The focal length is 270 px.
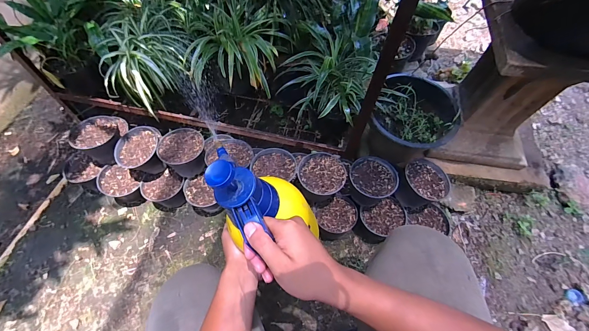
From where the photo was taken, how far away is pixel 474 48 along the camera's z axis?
4.562ft

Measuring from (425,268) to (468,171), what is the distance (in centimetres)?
64.5

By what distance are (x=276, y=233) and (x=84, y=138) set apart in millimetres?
759

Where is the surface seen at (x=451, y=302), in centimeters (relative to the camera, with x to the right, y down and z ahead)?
(20.8, 18.2, 36.4)

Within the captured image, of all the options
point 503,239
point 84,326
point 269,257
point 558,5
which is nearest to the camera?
point 269,257

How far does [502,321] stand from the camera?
2.454 feet

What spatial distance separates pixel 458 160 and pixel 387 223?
34.5 cm

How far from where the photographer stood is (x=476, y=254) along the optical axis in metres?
0.837

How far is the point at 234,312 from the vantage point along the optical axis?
0.394m

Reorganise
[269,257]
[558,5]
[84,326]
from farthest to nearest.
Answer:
[84,326] → [558,5] → [269,257]

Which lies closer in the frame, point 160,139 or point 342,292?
point 342,292

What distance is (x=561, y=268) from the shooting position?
82.4cm

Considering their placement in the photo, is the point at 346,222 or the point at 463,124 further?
the point at 463,124

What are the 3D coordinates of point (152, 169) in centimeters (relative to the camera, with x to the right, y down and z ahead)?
(-41.4, 1.2, 79.9)

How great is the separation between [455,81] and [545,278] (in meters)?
0.714

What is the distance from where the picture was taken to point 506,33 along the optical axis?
1.975 ft

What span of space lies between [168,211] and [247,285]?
1.783 feet

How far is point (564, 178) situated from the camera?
0.950 meters

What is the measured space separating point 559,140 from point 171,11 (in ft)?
4.894

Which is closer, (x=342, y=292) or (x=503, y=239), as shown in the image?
(x=342, y=292)

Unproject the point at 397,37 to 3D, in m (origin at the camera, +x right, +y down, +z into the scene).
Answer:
(0.187, -0.233, 0.499)

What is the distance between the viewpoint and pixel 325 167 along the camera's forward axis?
738 mm

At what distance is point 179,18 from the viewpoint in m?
0.891
